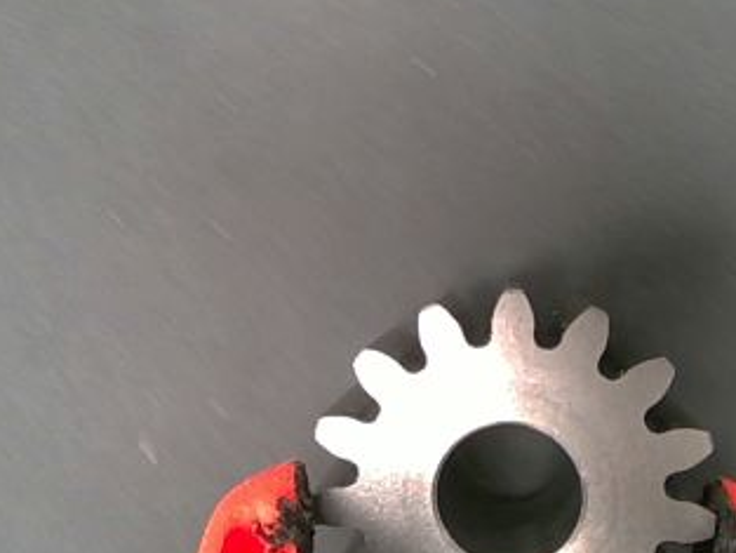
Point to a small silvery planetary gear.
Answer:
(509, 497)

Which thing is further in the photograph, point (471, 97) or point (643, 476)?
point (471, 97)

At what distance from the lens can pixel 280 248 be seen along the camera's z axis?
123 mm

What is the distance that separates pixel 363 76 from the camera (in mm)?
120

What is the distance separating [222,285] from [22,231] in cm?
2.9

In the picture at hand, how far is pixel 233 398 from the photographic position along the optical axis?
12.5 cm

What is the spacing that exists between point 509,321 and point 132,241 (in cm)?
5.5

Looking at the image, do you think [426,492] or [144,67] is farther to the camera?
[144,67]

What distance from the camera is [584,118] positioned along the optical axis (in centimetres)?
11.7

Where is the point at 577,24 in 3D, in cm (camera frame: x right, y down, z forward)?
(2.7, -3.2, 11.6)

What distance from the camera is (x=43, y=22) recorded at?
12.6 centimetres

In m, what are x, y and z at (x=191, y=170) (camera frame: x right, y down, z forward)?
(-0.024, -0.014, 0.124)

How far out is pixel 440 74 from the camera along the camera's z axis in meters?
0.119

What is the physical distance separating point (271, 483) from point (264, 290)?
31 millimetres

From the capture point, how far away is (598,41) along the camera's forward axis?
116mm

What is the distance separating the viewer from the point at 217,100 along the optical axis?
123mm
